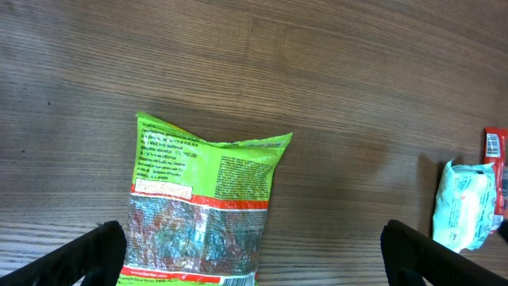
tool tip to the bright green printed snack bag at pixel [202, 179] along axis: 12 cm.
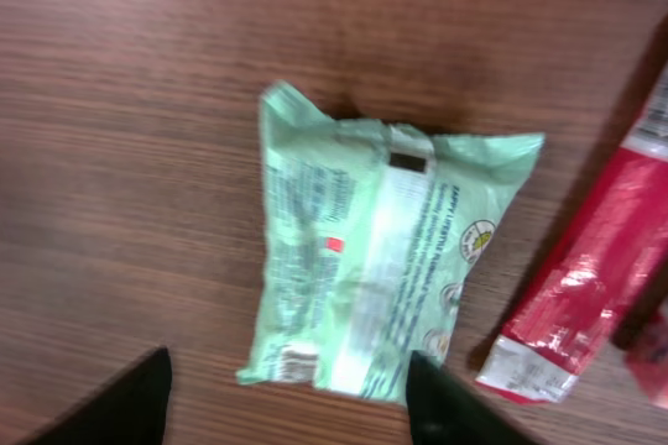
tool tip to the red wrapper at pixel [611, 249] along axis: 5 cm.
